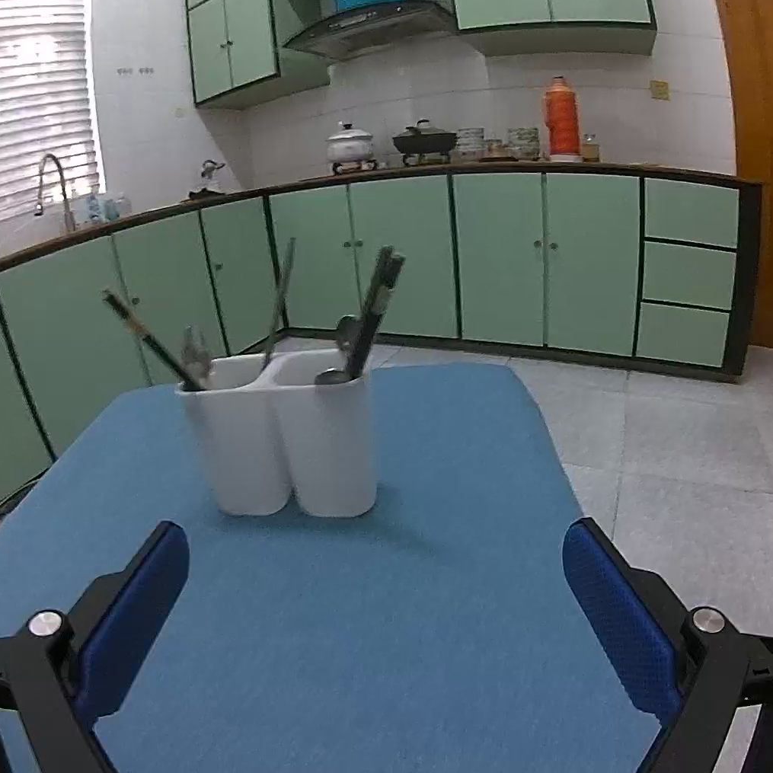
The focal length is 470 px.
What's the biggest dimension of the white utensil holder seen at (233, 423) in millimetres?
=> It measures roughly 135mm.
